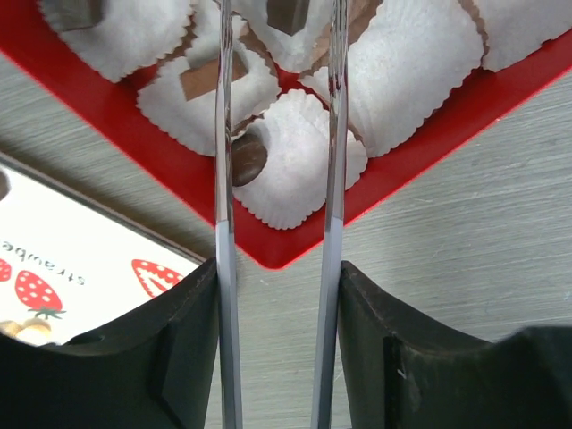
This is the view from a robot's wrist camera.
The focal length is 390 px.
Q: Distance of the red box at column 268, row 248 relative to the paper cup at column 297, row 183 (millimetres)? A rough figure will do. Reply in plain English.
A: The distance from the paper cup at column 297, row 183 to the red box at column 268, row 248 is 51 millimeters.
Q: Which is farther from the spot the photo was taken from, the surface at column 130, row 222 or the red box at column 268, row 248? Reply in plain English.
A: In terms of distance to the camera, between the surface at column 130, row 222 and the red box at column 268, row 248 the larger belongs to the surface at column 130, row 222.
Q: Measure the straight-line distance from the surface at column 403, row 363 to the surface at column 158, row 305. Measure in millimetres. A rough figure will do. Reply in plain English.
A: The straight-line distance between the surface at column 403, row 363 and the surface at column 158, row 305 is 61 millimeters.
Q: distance camera the paper cup at column 297, row 183
Measure in millimetres. A rough figure will do. Reply in plain English.
A: From the lens, the paper cup at column 297, row 183 is about 269 millimeters away.
Q: What depth would a depth sensor at the camera report for the surface at column 352, row 191 (millimetres)? A rough figure will do. Reply in plain English.
A: From the lens, the surface at column 352, row 191 is about 239 millimeters away.
Q: distance camera the surface at column 287, row 357
Measure in millimetres. A rough figure will do. Reply in plain English.
A: Seen from the camera, the surface at column 287, row 357 lies at a depth of 384 millimeters.
